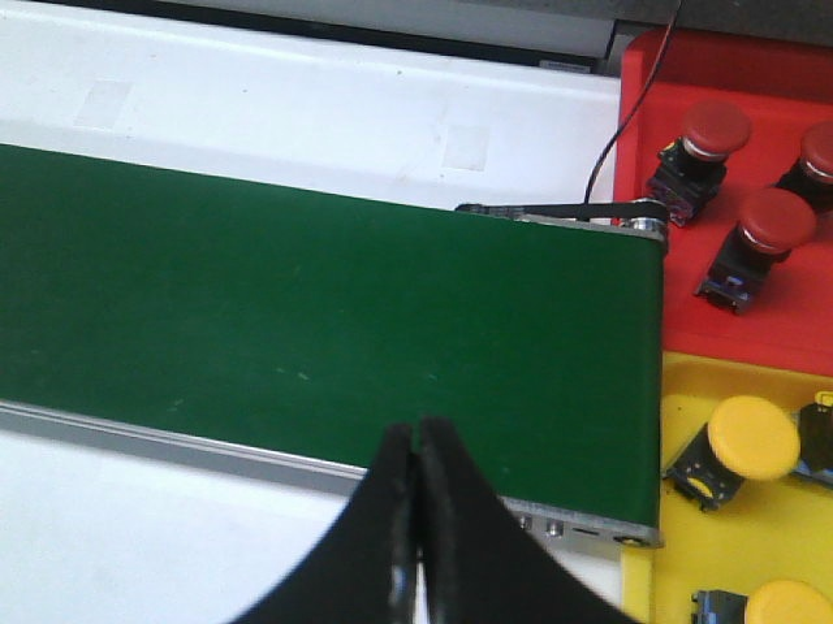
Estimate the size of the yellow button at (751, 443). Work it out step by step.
Actual span ≈ 3.6 cm
Endpoints: (737, 473), (771, 403)
Span in the image = sqrt((771 - 737)^2 + (473 - 403)^2) = 78 px
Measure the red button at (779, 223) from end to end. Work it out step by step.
Actual span ≈ 3.6 cm
Endpoints: (762, 189), (792, 248)
Span in the image = sqrt((792 - 762)^2 + (248 - 189)^2) = 66 px
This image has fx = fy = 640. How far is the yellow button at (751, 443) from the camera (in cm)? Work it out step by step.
Distance from the camera = focal length * actual span / span in the image = 640 * 3.6 / 78 = 29.5 cm
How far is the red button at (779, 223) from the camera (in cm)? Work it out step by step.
Distance from the camera = focal length * actual span / span in the image = 640 * 3.6 / 66 = 34.9 cm
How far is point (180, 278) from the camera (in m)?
0.338
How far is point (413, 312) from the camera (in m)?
0.324
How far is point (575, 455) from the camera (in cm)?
28.8
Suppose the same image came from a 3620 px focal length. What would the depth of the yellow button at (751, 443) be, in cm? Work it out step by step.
Distance from the camera = focal length * actual span / span in the image = 3620 * 3.6 / 78 = 167.1 cm
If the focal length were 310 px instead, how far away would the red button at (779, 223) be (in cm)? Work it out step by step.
Distance from the camera = focal length * actual span / span in the image = 310 * 3.6 / 66 = 16.9 cm
